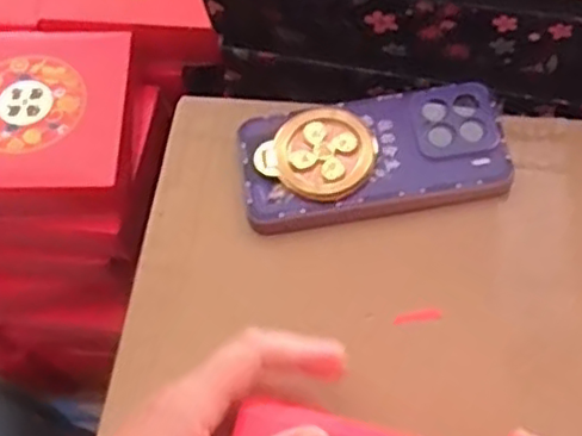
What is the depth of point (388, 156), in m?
0.41
